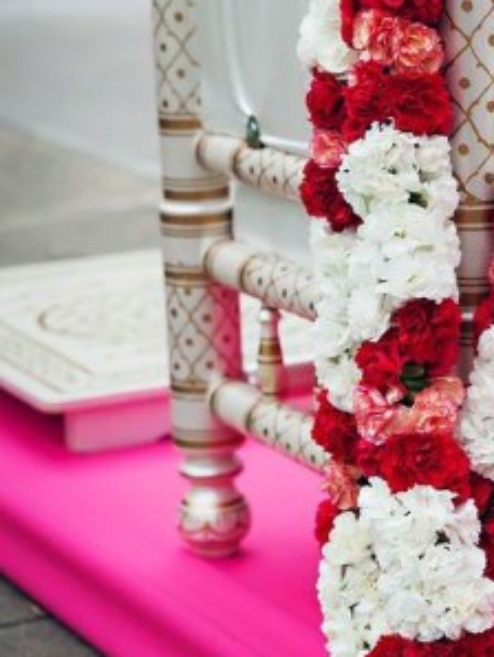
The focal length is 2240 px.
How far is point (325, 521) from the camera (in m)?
2.336
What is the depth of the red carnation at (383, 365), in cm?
218.0
